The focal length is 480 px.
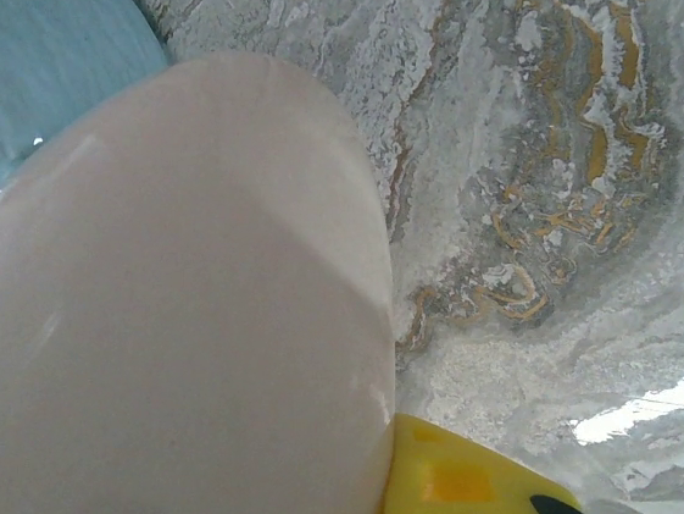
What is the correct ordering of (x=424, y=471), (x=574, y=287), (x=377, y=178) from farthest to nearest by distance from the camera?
(x=377, y=178)
(x=574, y=287)
(x=424, y=471)

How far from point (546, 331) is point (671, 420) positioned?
0.04 m

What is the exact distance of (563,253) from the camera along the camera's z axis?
13.8 centimetres

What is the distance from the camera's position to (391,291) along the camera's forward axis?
0.602 feet

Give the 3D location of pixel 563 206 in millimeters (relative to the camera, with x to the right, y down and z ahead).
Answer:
(62, -14, 132)

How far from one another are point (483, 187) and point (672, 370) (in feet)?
0.25

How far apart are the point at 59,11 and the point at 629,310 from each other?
210 millimetres

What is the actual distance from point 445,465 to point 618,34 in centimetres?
10.2

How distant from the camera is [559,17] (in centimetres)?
11.2

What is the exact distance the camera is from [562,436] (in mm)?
170

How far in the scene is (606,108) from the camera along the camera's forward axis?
0.12 m

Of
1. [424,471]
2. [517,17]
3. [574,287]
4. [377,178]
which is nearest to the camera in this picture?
[424,471]

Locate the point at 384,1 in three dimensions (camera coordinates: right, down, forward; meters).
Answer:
(0.012, -0.072, 0.134)

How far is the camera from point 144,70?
0.18 metres

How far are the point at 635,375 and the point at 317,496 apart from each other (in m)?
0.12

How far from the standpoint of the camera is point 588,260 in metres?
0.14

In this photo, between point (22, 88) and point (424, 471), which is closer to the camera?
point (424, 471)

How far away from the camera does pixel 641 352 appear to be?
5.44 inches

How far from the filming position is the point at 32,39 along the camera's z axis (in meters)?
0.16

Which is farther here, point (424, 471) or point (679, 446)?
point (679, 446)

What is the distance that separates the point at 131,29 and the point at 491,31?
13.5cm

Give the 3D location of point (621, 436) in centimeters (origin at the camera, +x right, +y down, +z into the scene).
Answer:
(9.3, 6.0, 15.5)
